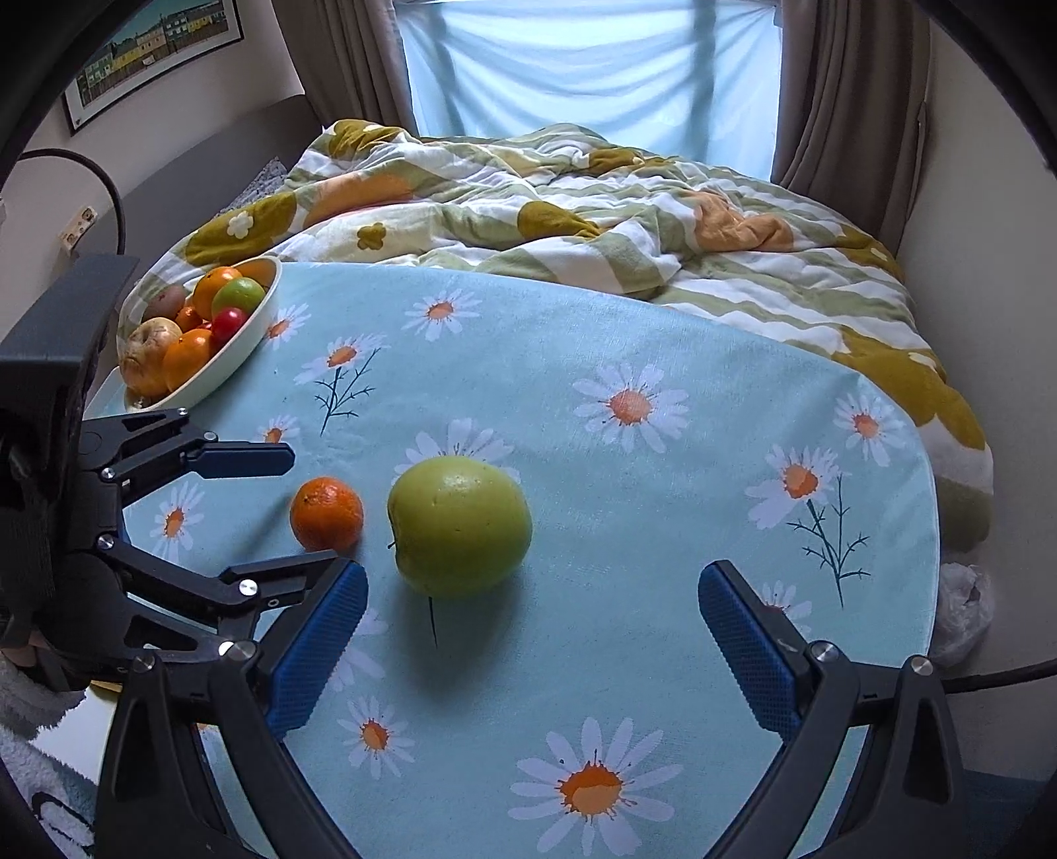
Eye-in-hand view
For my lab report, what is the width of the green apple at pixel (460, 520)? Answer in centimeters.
I'd put it at 4.9 cm.
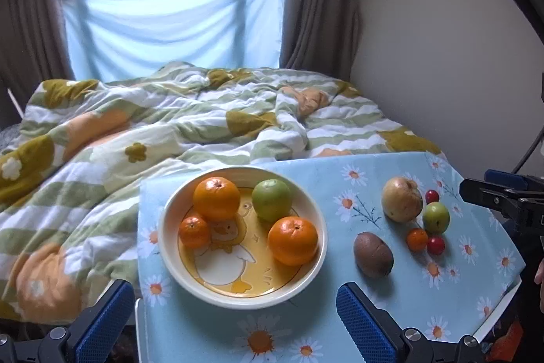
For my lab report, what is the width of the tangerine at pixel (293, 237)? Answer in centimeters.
I'd put it at 5.5 cm.
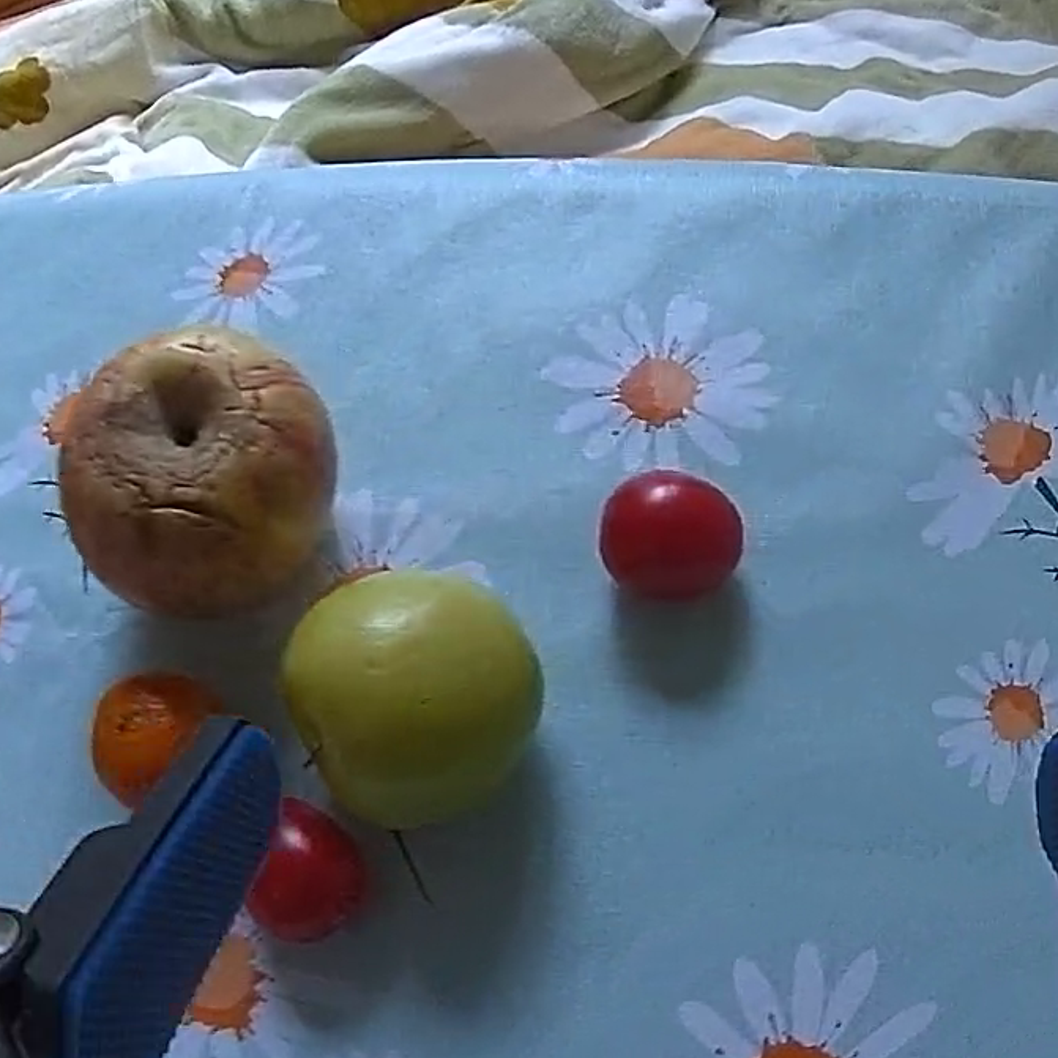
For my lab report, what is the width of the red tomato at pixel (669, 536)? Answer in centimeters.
I'd put it at 3.3 cm.
